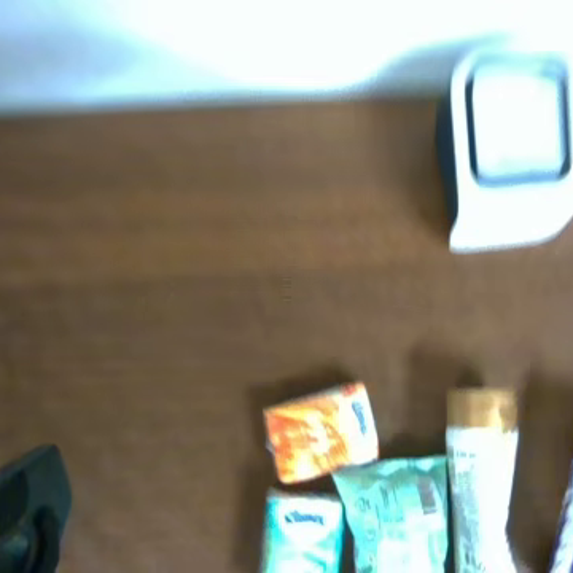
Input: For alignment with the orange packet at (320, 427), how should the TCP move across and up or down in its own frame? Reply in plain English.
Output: To line the gripper up with the orange packet at (320, 427) in its own frame, it should move 0.6 cm left and 17.7 cm down.
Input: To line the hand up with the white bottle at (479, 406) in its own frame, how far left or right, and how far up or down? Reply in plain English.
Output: The sideways and vertical offset from the gripper's axis to the white bottle at (479, 406) is 10.3 cm right and 15.5 cm down.
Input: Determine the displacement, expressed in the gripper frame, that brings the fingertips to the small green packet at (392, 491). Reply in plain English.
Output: Move the gripper 4.3 cm right, 20.4 cm down and 18.2 cm forward.
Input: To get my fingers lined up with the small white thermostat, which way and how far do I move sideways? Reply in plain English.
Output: Estimate: 12.7 cm right.
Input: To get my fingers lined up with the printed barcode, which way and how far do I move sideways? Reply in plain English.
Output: Estimate: 6.7 cm right.
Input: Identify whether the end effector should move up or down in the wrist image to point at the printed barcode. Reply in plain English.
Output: Go down.
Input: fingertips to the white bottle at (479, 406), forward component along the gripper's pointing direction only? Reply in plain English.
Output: 20.9 cm along the approach axis.
